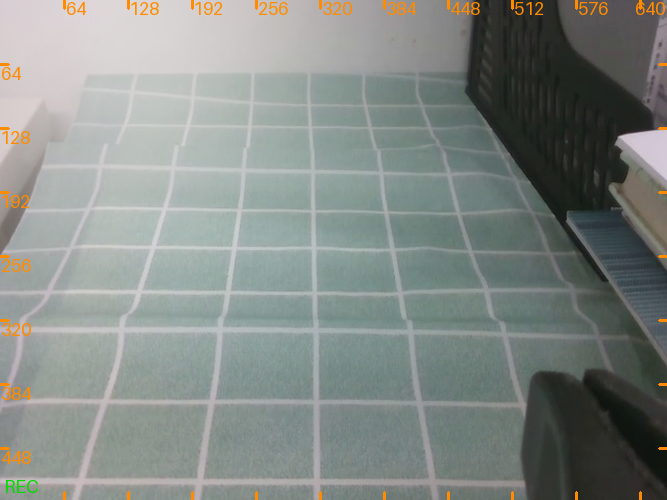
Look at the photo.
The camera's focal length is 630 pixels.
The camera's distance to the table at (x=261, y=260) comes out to 38.1 centimetres.
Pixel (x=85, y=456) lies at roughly 27.4 centimetres from the camera.
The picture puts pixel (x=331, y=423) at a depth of 29.2 centimetres.
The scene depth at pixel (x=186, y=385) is 30.5 centimetres.
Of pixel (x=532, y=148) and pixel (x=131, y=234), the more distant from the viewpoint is pixel (x=532, y=148).
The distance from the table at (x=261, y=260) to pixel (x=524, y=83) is 23.8 centimetres.
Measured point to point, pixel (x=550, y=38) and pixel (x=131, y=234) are 29.7 centimetres apart.
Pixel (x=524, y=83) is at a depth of 46.4 centimetres.
